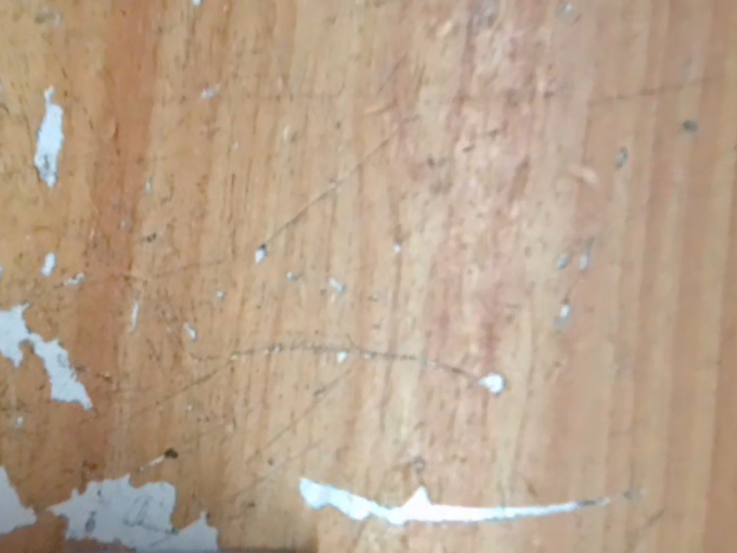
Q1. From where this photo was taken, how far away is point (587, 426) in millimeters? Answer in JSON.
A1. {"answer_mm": 141}

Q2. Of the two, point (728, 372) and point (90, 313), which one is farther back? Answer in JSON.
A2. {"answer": "point (728, 372)"}

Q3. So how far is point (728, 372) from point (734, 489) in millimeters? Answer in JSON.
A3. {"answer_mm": 20}

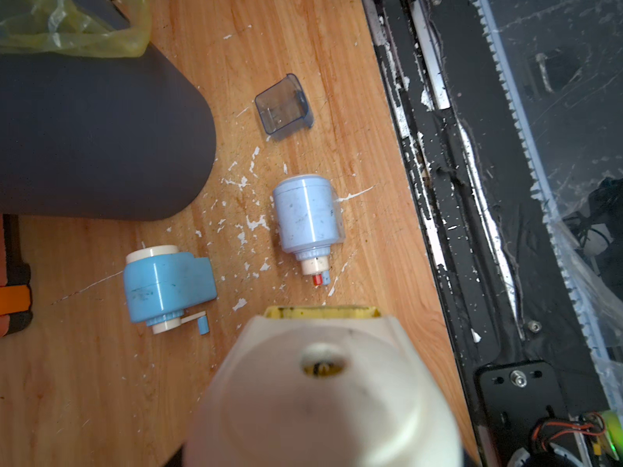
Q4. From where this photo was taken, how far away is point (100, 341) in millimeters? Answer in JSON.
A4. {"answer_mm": 371}

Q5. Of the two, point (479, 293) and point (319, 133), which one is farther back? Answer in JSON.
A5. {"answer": "point (319, 133)"}

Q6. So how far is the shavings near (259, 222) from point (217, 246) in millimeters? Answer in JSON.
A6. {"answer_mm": 63}

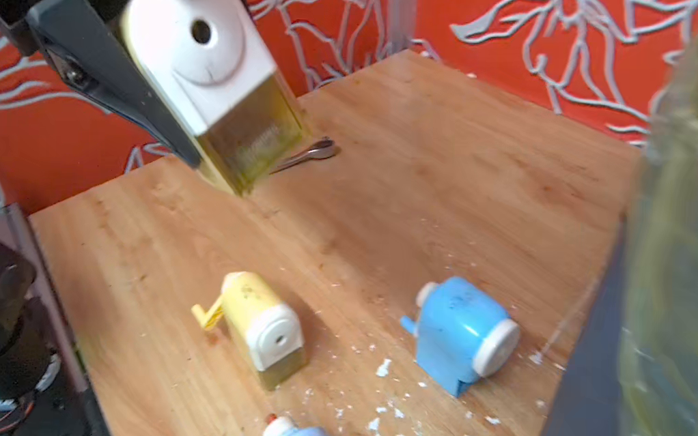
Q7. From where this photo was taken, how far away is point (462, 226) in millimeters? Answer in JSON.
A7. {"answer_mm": 561}

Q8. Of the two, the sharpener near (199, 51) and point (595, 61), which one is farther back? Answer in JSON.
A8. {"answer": "point (595, 61)"}

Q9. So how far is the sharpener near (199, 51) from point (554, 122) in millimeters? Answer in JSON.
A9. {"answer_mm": 652}

